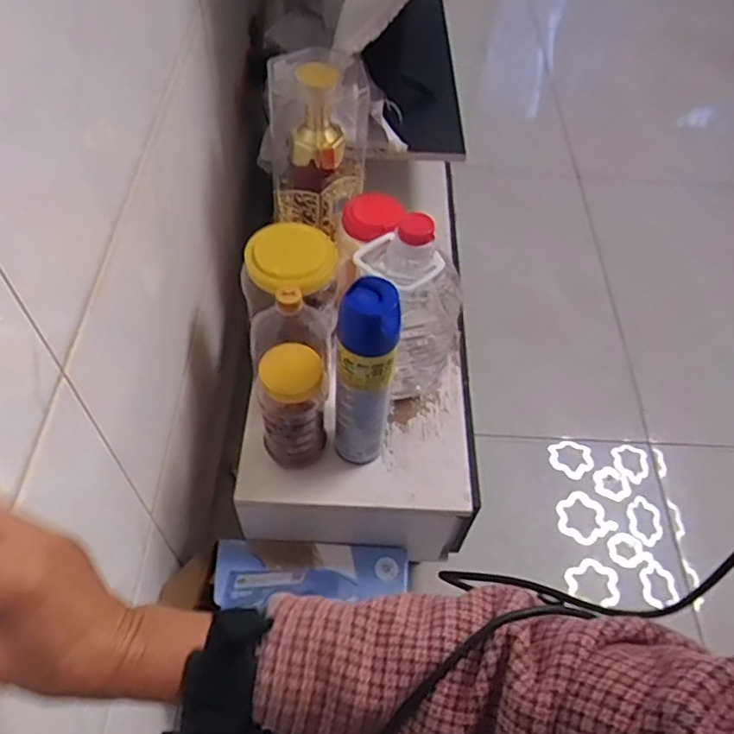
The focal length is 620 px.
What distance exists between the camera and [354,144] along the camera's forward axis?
100.2 cm

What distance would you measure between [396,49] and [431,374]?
536 mm

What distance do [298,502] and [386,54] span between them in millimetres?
748

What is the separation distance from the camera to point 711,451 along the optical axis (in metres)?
1.180

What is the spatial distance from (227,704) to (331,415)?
1.612 feet

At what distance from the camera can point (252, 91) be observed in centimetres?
111.8

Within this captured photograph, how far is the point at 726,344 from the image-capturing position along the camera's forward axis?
131.1 centimetres

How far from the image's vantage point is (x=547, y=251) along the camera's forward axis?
4.576 feet

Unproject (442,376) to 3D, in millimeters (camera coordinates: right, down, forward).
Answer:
(109, 14, 900)

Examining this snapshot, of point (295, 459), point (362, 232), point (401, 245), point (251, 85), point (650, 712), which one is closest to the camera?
point (650, 712)

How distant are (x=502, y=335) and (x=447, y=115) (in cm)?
46.3

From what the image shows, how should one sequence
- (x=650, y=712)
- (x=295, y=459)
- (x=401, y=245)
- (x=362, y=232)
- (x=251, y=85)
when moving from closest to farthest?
1. (x=650, y=712)
2. (x=401, y=245)
3. (x=295, y=459)
4. (x=362, y=232)
5. (x=251, y=85)

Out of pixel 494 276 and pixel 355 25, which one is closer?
pixel 355 25

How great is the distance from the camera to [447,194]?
1.176m

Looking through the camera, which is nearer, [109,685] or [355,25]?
[109,685]

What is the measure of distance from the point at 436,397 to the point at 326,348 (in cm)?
20.0

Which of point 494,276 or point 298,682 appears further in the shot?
point 494,276

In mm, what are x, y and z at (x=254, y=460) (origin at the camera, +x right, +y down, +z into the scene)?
(-145, 120, 799)

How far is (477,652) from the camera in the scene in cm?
32.7

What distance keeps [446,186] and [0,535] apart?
101.9 centimetres

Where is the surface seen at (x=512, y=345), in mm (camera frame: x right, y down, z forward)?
(307, -45, 1310)

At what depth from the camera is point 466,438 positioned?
33.97 inches

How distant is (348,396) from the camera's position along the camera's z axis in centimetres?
70.3
